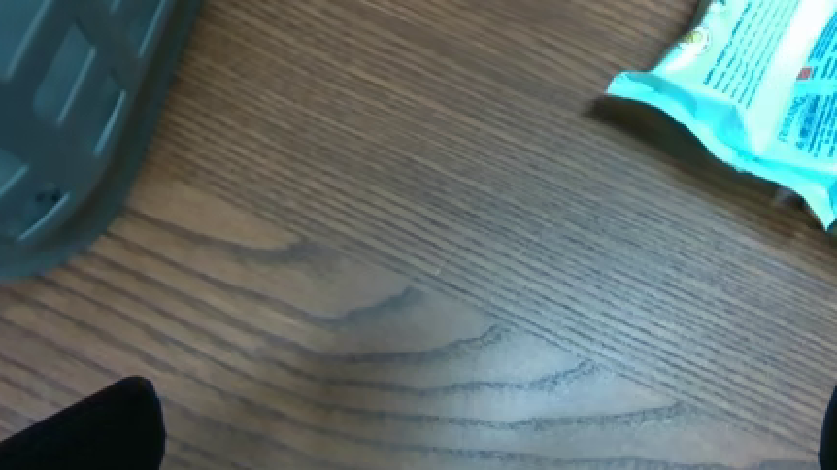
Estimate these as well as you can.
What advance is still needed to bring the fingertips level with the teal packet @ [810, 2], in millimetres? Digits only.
165
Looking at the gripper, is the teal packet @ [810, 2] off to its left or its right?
right
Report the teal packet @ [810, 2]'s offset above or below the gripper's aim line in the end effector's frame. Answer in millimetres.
34 up
